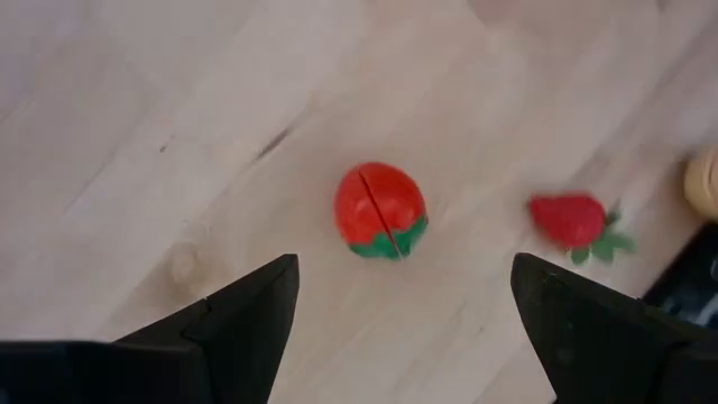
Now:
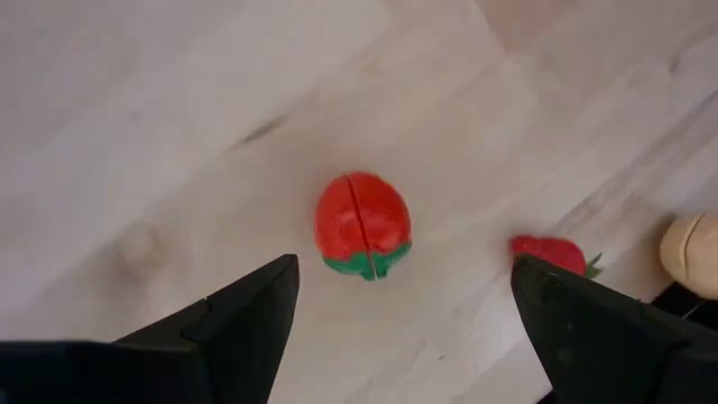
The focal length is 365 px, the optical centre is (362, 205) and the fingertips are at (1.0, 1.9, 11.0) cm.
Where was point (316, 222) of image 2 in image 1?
[337, 214]
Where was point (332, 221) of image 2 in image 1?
[350, 211]
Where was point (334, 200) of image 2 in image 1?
[349, 191]
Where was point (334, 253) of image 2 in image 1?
[357, 239]
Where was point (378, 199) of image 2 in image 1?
[388, 183]
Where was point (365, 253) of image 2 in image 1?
[385, 235]
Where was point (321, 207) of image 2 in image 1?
[338, 199]
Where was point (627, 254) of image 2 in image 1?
[649, 197]
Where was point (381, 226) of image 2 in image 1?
[396, 207]
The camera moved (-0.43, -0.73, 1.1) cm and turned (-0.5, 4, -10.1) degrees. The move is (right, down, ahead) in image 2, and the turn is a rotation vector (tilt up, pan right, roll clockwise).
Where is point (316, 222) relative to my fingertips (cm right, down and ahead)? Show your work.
Match in image 1: (337, 214)
Lens distortion: small
With the camera's turn undone = (337, 214) rotated by (0.5, -4, 10.1) degrees = (310, 204)
Parallax in y = 204 - 222 = -18 px
Pixels from centre = 204 - 205 = -1 px
Depth = (focal length * move down - pixels from centre * move ahead) / parallax = (365 * (-0.73) - (-1) * 1.1) / (-18) = (-266.45 - (-1.1)) / (-18) = -265.35 / (-18) = 14.7 cm
Right of the camera = (x - centre x) * depth / focal length = (316 - 362) * 14.7 / 365 = -1.9 cm
Down from the camera = (y - centre y) * depth / focal length = (222 - 205) * 14.7 / 365 = 0.7 cm
From the fingertips = (right, down, depth) - fingertips = (-1.9, 0.7, 14.7) - (1.0, 1.9, 11.0) = (-2.9, -1.2, 3.7) cm
Between the fingers? no
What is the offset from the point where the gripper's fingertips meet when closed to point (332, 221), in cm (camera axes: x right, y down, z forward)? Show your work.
Match in image 1: (350, 211)
Lens distortion: small
With the camera's turn undone = (350, 211) rotated by (0.5, -4, 10.1) degrees = (324, 203)
Parallax in y = 203 - 221 = -18 px
Pixels from centre = 203 - 205 = -2 px
Depth = (focal length * move down - pixels from centre * move ahead) / parallax = (365 * (-0.73) - (-2) * 1.1) / (-18) = (-266.45 - (-2.2)) / (-18) = -264.25 / (-18) = 14.7 cm
Right of the camera = (x - centre x) * depth / focal length = (332 - 362) * 14.7 / 365 = -1.2 cm
Down from the camera = (y - centre y) * depth / focal length = (221 - 205) * 14.7 / 365 = 0.6 cm
From the fingertips = (right, down, depth) - fingertips = (-1.2, 0.6, 14.7) - (1.0, 1.9, 11.0) = (-2.2, -1.3, 3.7) cm
Between the fingers? no
